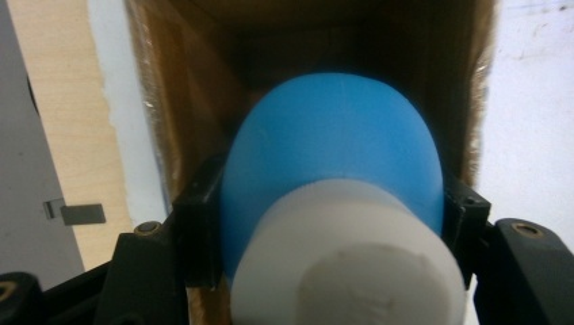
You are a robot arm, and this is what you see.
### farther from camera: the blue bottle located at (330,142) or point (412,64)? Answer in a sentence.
The more distant is point (412,64).

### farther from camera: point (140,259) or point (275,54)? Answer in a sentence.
The more distant is point (275,54).

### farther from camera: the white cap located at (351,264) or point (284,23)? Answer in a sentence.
The more distant is point (284,23).

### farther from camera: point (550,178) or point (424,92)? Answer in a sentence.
The more distant is point (550,178).

